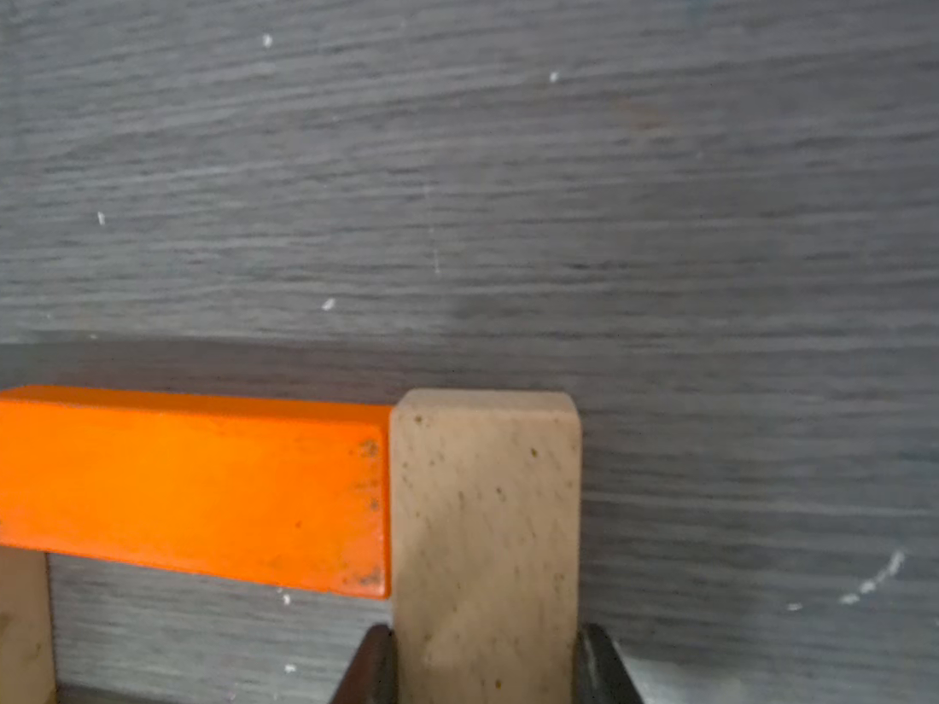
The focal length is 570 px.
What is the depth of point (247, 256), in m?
0.111
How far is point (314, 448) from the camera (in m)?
0.097
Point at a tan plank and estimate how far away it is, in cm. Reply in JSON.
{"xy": [484, 450], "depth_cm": 8.3}
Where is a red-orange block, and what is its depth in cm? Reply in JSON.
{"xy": [223, 485], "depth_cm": 10.2}
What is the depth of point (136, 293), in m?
0.119
